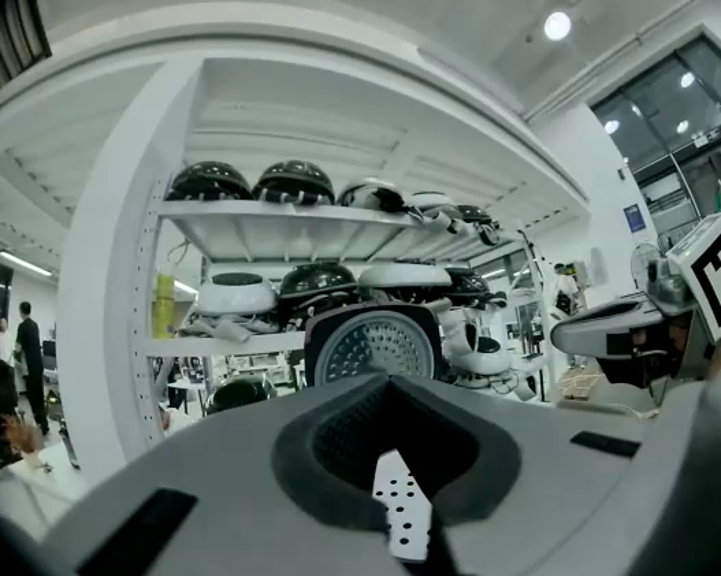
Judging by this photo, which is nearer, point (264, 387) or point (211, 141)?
point (264, 387)

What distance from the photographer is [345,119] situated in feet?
4.172

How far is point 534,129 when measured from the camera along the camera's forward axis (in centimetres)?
289.4

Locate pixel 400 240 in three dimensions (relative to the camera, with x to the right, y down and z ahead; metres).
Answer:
(0.209, -0.256, 1.064)

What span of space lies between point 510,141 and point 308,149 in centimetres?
179.8

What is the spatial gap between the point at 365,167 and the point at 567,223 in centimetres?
409.5

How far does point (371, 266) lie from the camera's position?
1389mm

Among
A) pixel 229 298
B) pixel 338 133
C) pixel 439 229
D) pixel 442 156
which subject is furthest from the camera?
pixel 442 156

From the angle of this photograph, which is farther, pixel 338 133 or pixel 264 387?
pixel 338 133

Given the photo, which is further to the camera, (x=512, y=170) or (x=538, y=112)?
(x=538, y=112)

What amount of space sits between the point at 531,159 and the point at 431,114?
1.305m

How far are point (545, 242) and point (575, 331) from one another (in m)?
4.890

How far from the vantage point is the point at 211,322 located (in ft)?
1.737

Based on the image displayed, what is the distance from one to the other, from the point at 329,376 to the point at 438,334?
0.227m

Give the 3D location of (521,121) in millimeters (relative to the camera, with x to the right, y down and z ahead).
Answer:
(3385, -3602, 2823)

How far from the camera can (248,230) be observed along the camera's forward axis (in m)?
0.760

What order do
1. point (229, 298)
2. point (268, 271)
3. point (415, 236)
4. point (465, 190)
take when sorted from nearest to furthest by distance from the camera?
point (229, 298)
point (415, 236)
point (268, 271)
point (465, 190)

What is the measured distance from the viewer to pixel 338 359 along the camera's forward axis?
339 mm

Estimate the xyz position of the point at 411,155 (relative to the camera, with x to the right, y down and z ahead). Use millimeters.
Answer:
(401, -1108, 1487)

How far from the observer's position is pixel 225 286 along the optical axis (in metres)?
0.595

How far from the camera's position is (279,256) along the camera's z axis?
1.138 m

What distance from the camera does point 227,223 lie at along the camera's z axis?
0.662 meters

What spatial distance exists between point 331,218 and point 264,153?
4.519 ft
